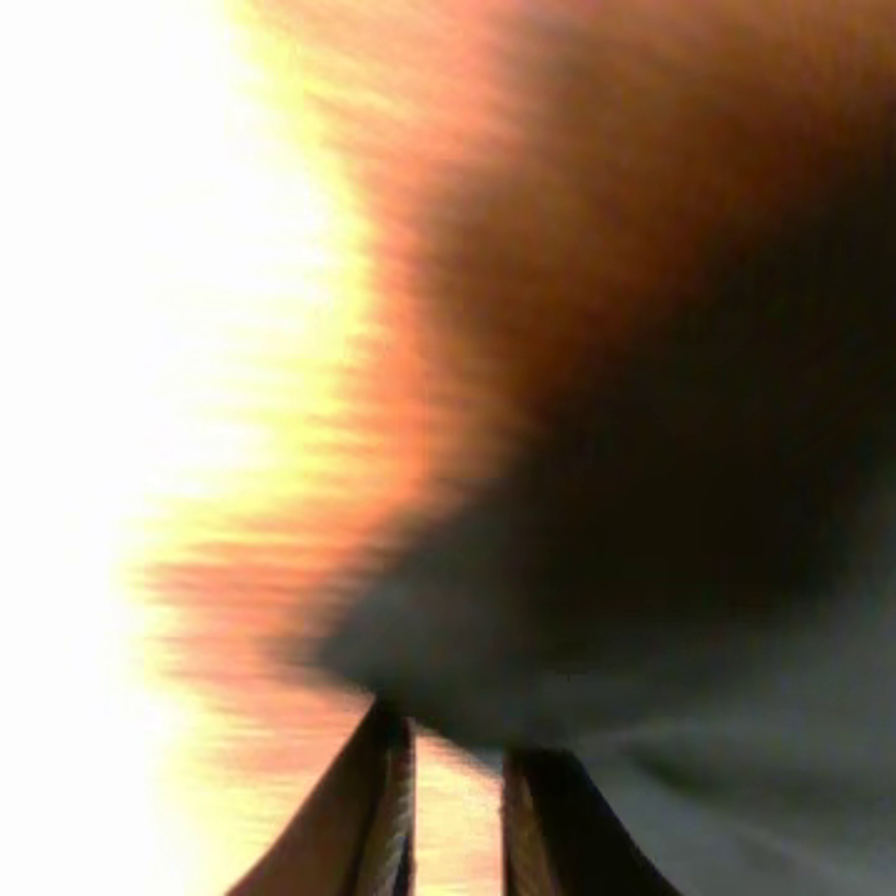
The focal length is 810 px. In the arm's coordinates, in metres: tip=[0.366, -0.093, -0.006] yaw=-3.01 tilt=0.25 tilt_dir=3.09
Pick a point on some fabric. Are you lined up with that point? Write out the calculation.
Fabric: at (892, 675)
Spot straight below the gripper: (445, 701)
Offset right in the image ≈ 0.063 m
Offset up in the image ≈ -0.005 m (measured parallel to the ground, though from here the point appears above the landing spot)
Image right, in the arm's axes = (cos(yaw), sin(yaw)) = (cos(-3.01), sin(-3.01)) = (-0.991, -0.131)
Image up, in the arm's axes = (-sin(yaw), cos(yaw)) = (0.131, -0.991)
Move = offset right * image right + offset up * image up = 0.063 * (-0.991, -0.131) + (-0.005) * (0.131, -0.991) = (-0.063, -0.003) m
New position = tip + move = (0.366, -0.093) + (-0.063, -0.003) = (0.303, -0.096) m
Distance to move = sqrt((-0.063)^2 + (-0.003)^2) = 0.063 m
Lined up (within 0.02 m)? 0.063 >= 0.02, so no
